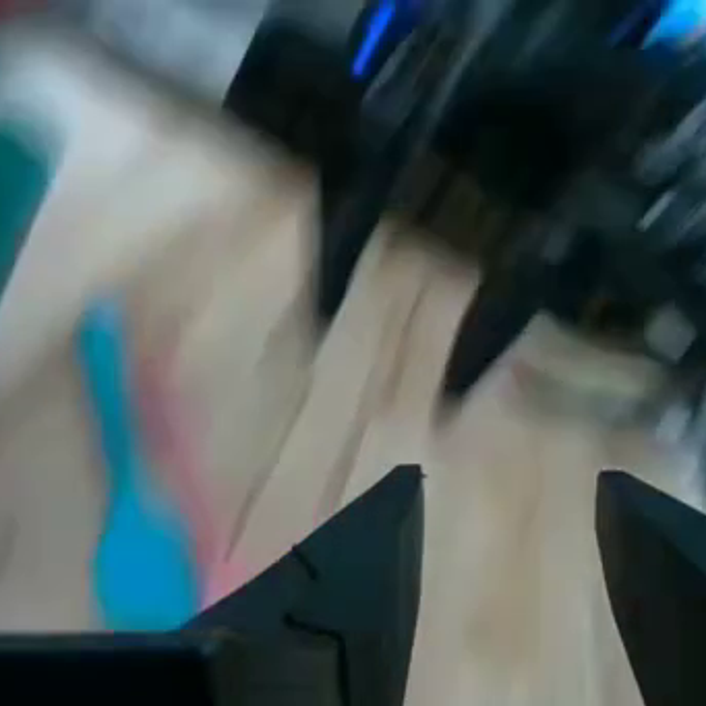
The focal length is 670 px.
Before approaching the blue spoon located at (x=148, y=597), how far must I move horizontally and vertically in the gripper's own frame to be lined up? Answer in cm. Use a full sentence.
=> In the gripper frame, pointing the fingers straight at the blue spoon located at (x=148, y=597) calls for a shift of 15.1 cm left and 14.6 cm down.
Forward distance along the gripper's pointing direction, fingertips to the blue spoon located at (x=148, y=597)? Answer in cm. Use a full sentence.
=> For the fingertips to be even with the blue spoon located at (x=148, y=597), the arm must advance 15.9 cm.
